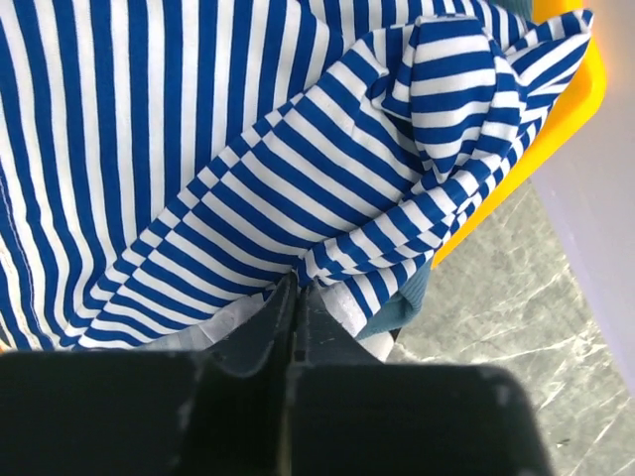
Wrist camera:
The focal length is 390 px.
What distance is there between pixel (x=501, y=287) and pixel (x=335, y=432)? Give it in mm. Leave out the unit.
311
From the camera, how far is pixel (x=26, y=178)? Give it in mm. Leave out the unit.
136
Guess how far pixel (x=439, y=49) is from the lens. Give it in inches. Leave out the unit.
4.7
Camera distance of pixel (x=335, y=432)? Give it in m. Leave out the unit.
0.030
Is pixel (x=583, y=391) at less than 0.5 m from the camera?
yes
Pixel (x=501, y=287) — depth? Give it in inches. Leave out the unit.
12.0
